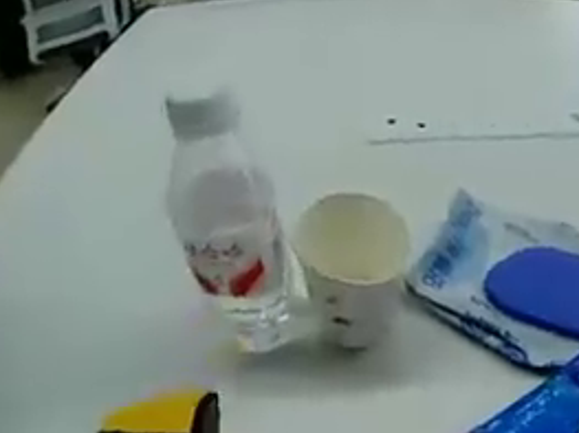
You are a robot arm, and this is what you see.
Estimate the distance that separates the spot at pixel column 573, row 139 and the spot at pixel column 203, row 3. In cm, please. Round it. 80 cm.
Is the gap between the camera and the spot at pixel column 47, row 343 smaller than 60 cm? Yes.
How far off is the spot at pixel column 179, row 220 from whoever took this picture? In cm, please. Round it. 22 cm.
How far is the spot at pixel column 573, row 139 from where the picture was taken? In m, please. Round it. 0.43 m.
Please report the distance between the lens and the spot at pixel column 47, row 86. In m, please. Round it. 2.74 m.
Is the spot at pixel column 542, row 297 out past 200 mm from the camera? Yes.
